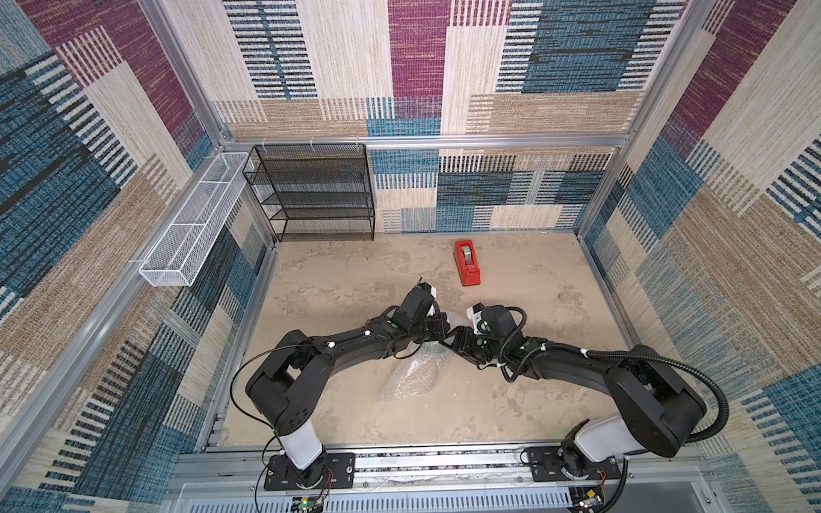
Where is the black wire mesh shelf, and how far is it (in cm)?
(311, 193), 112.1 cm
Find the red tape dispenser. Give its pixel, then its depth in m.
(464, 252), 1.080 m
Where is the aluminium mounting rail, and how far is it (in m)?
(498, 472), 0.751 m
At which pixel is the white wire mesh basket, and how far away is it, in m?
(179, 254), 0.722 m
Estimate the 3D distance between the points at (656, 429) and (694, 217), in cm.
56.8
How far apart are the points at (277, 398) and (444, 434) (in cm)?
48.8
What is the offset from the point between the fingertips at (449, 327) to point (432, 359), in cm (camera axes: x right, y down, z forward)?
-4.7, 7.6, -4.3
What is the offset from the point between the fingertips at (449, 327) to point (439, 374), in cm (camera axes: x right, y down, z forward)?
-3.0, 12.0, -3.3
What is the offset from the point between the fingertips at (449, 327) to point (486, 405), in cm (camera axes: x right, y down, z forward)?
9.3, 19.4, -4.9
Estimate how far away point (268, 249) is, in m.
1.264
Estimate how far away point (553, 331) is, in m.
0.981
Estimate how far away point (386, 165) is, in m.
1.043
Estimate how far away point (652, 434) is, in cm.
44.9
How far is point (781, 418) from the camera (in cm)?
59.5
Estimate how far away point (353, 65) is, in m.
0.805
